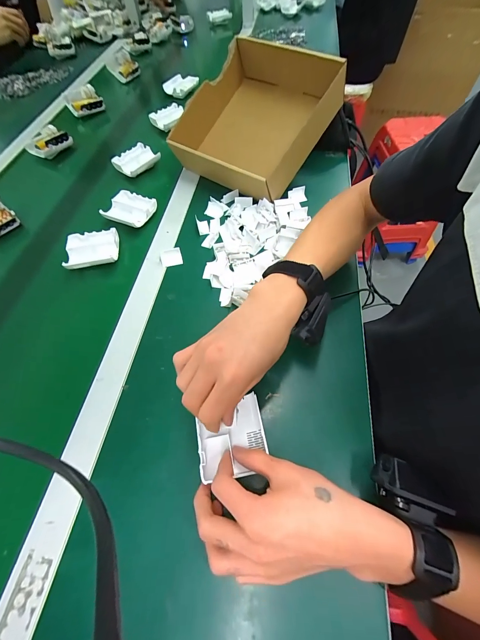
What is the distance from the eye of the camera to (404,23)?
1.105 metres

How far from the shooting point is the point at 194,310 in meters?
0.403

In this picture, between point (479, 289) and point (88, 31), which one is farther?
point (88, 31)

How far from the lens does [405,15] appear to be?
1.084 metres

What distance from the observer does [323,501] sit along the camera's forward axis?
217 millimetres

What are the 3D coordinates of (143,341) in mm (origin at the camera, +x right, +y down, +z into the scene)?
(-132, 30, 377)

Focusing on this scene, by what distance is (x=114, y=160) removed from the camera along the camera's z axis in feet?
1.822

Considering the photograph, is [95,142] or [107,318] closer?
[107,318]

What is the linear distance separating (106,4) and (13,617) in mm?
1532

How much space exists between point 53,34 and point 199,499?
1.400 metres

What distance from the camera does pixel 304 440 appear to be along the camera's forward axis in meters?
0.329

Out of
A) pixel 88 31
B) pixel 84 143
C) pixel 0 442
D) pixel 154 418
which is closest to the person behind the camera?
pixel 0 442

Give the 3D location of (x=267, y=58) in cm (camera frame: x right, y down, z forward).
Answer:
(5.0, -46.7, 49.2)

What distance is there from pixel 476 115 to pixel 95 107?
0.822 metres

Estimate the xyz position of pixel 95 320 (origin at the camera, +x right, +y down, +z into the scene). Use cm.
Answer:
(-25.3, 0.1, 48.2)

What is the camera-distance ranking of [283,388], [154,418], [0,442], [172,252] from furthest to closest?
[172,252] → [283,388] → [154,418] → [0,442]

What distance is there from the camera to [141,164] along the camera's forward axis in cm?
56.1

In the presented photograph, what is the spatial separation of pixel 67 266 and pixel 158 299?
15.3 centimetres

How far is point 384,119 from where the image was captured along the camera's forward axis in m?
1.452

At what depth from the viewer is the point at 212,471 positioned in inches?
11.12

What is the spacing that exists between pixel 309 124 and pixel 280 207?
0.431 feet

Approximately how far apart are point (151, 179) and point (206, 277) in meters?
0.293

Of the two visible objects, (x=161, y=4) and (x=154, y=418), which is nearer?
(x=154, y=418)
